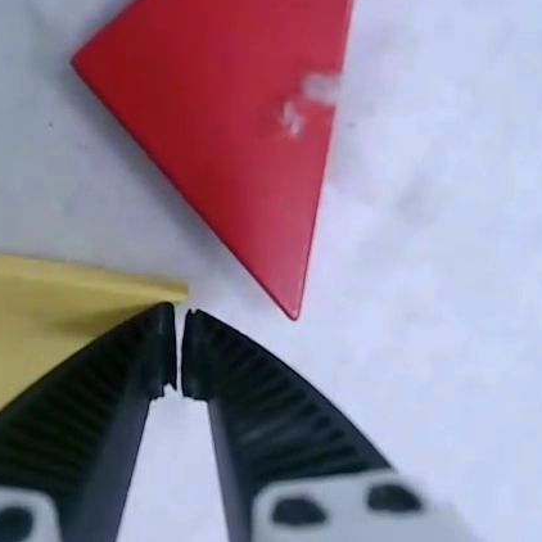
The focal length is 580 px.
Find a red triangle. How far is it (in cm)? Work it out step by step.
Location: (217, 69)
Endpoints: (90, 85), (332, 124)
Apparent size = sqrt((332 - 90)^2 + (124 - 85)^2) = 245 px
True size ≈ 4.3 cm
Depth = focal length * true size / apparent size = 580 * 4.3 / 245 = 10.2 cm
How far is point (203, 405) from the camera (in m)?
0.129
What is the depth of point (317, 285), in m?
0.122
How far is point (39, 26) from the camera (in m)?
0.104
